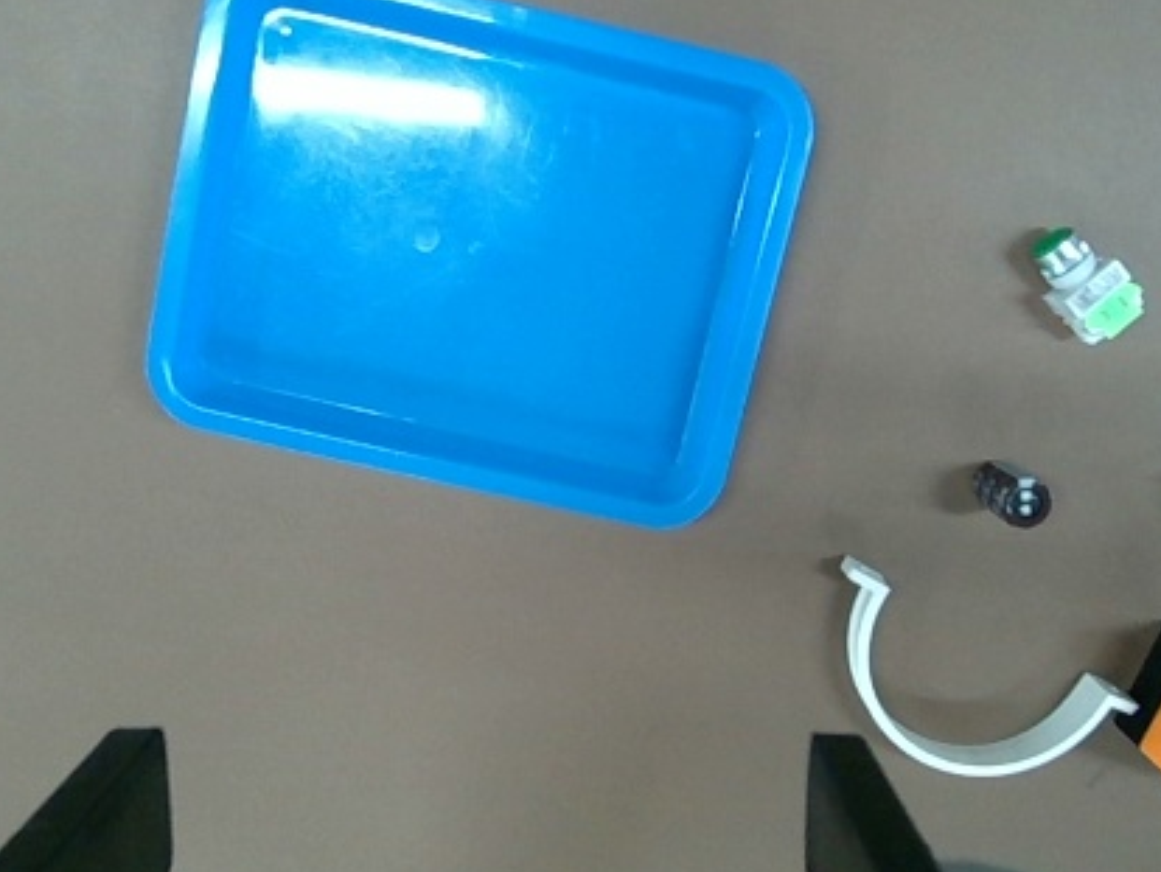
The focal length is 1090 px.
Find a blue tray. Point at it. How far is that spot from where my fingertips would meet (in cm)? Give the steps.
Where the fingertips would meet: at (487, 795), depth: about 16.4 cm
Blue tray: at (478, 236), depth: about 62.3 cm
Ahead = object depth - fingertip depth = 62.3 - 16.4 = 45.9 cm
Right of the fingertips: about -3.4 cm
Down from the fingertips: about -14.7 cm
Straight-line distance = sqrt(ahead^2 + right^2 + down^2) = sqrt(45.9^2 + (-3.4)^2 + (-14.7)^2) = 48.3 cm
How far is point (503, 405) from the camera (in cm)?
63.9
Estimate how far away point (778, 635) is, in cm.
66.5
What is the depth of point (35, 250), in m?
0.62
